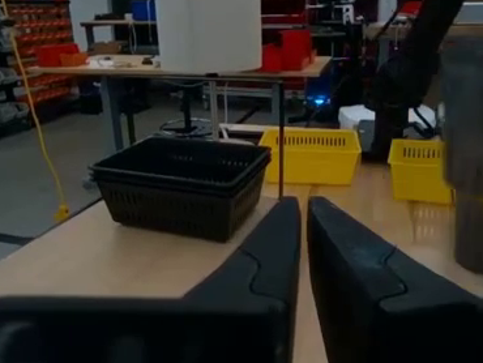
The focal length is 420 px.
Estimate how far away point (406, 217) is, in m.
0.561
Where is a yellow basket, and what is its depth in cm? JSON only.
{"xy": [419, 186], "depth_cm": 60.6}
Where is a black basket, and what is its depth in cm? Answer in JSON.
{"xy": [146, 182], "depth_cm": 46.9}
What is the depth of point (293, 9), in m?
4.013
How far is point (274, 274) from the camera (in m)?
0.066
